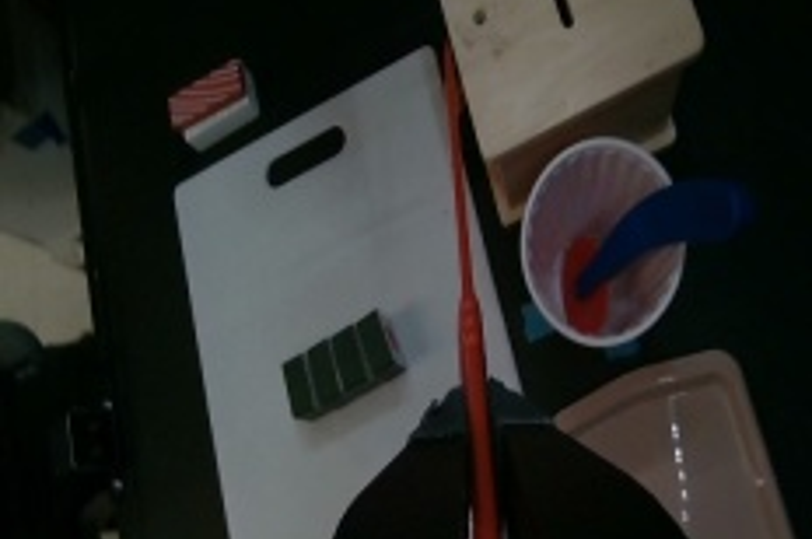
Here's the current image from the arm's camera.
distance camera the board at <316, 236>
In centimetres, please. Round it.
51 centimetres
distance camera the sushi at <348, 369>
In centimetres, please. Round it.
44 centimetres
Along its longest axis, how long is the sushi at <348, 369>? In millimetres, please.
95 millimetres
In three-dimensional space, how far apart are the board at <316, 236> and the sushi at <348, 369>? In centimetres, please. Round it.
12 centimetres
